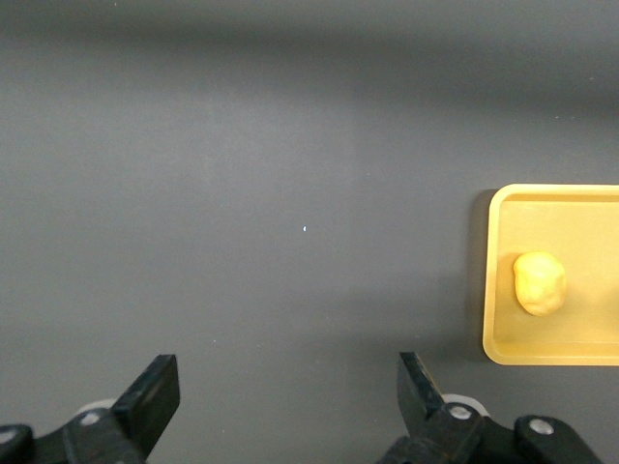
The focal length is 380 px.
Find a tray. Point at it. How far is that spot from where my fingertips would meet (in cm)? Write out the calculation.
Where the fingertips would meet: pixel (288, 377), depth ≈ 16.4 cm
Tray: pixel (568, 221), depth ≈ 56.0 cm
Forward = object depth − fingertip depth = 56.0 − 16.4 = 39.6 cm
Right of the fingertips ≈ 39.5 cm
Down from the fingertips ≈ -8.4 cm
Distance = √(forward² + right² + down²) = √(39.6² + 39.5² + (-8.4)²) = 56.6 cm
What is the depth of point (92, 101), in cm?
55.1
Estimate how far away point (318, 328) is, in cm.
57.8
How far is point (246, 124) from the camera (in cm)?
55.4
